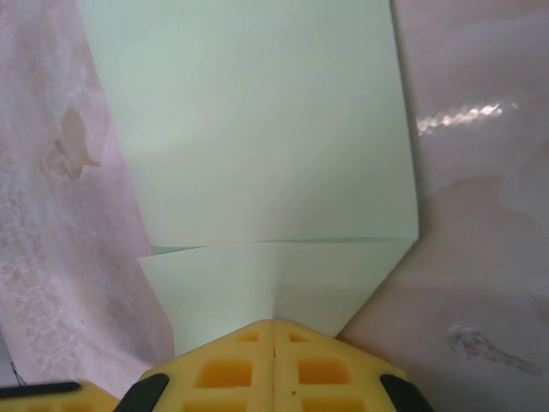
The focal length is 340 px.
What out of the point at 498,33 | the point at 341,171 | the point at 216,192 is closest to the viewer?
the point at 498,33

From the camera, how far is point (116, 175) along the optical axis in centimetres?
12.7

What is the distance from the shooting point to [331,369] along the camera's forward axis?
0.233 ft

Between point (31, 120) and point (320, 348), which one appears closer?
point (320, 348)

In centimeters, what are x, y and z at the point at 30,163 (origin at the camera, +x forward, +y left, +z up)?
(18.9, 13.9, 2.6)

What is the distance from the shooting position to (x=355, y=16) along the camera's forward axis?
0.187 feet

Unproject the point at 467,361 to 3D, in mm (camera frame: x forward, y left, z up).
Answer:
(61, -35, -28)

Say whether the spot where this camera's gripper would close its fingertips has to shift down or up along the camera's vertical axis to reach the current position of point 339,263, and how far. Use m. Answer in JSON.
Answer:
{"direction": "up", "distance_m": 0.024}

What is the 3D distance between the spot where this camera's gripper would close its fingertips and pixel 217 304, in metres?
0.024

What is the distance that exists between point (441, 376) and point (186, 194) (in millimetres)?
79

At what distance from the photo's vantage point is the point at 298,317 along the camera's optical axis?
0.282ft

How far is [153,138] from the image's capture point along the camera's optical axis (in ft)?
0.344

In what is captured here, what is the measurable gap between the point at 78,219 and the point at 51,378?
27.4cm

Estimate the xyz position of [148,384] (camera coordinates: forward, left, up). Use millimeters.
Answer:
(61, 23, -32)

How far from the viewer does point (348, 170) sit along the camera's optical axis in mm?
66

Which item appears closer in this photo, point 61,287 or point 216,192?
point 216,192

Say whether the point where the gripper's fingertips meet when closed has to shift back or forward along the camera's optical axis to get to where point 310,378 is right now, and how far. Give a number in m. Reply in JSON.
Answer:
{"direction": "back", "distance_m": 0.022}

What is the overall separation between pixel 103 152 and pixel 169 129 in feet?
0.153

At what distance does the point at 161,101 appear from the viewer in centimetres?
9.7

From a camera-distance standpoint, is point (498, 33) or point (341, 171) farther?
point (341, 171)

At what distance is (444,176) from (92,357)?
9.64 inches

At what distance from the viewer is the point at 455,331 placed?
2.40 inches

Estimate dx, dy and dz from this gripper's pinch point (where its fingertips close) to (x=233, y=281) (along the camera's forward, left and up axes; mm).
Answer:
(6, 13, 14)

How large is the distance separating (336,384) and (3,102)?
0.228 m

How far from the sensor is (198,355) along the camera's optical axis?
71 millimetres

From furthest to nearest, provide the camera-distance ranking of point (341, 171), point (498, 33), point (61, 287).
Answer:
point (61, 287) → point (341, 171) → point (498, 33)

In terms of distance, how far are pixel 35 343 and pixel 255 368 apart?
38.0cm
